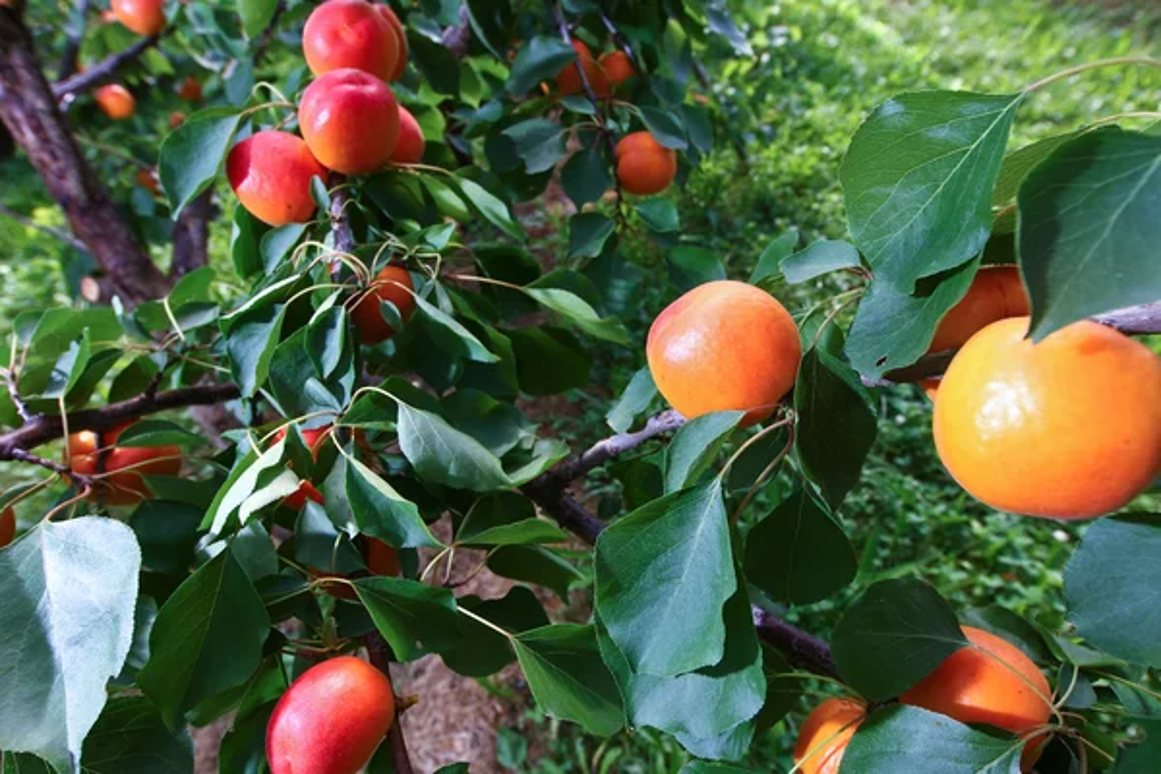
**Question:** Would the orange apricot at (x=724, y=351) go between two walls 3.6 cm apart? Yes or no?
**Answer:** No

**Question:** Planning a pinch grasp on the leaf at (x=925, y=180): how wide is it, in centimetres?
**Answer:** ~5.3 cm

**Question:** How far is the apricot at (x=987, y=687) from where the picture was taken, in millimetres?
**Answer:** ~272 mm

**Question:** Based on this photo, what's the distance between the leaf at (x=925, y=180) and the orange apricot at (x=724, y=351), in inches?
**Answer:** ~2.8 in

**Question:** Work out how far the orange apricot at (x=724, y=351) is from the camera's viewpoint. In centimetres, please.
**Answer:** ~25.2 cm

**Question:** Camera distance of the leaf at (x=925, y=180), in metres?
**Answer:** ~0.222 m

